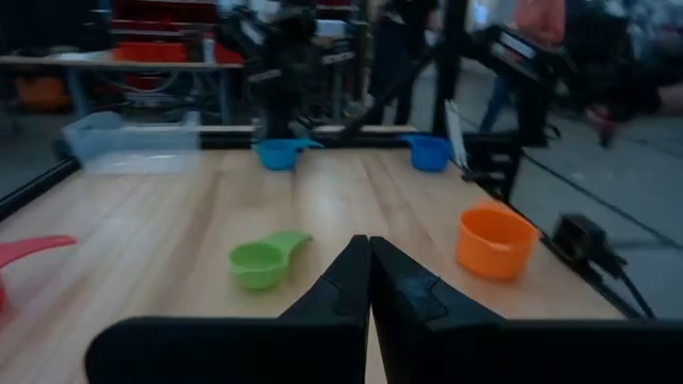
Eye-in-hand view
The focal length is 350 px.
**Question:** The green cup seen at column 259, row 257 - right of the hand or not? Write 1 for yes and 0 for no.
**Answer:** 0

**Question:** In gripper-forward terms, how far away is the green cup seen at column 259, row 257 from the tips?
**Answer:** Approximately 23.8 cm.

